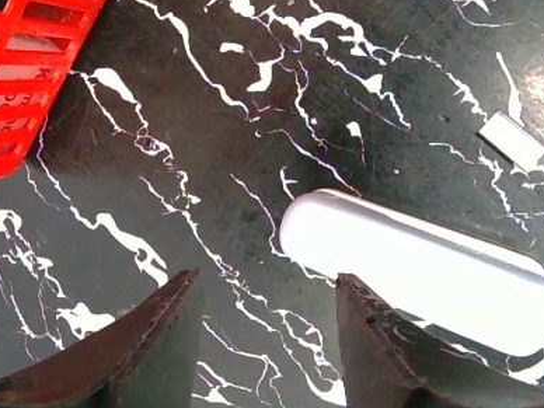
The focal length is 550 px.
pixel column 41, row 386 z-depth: 7.0 centimeters
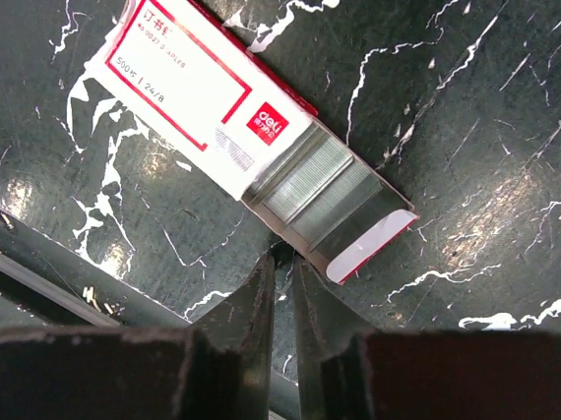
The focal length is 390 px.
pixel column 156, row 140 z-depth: 14.3 centimeters
